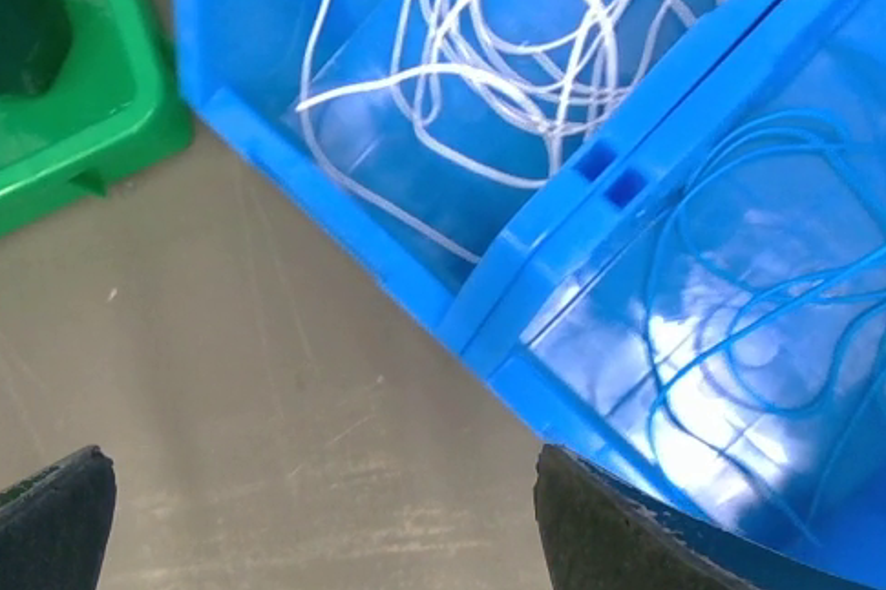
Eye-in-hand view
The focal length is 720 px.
[request] In terms of horizontal position, does the green plastic tray @ (99, 101) sit left of the gripper? Answer yes or no.
[reply] yes
[request] vertically in the picture, does the blue bin @ (726, 347) go down or up to reach the green plastic tray @ (99, 101)?
[reply] up
[request] With the blue bin @ (726, 347) as the goal, is the required motion of the green plastic tray @ (99, 101) to the left or to the right in the image?
[reply] right
[request] Does 60 centimeters of forward motion overshoot the green plastic tray @ (99, 101), in terms of where the gripper's fingertips end up? Answer yes or no.
[reply] yes
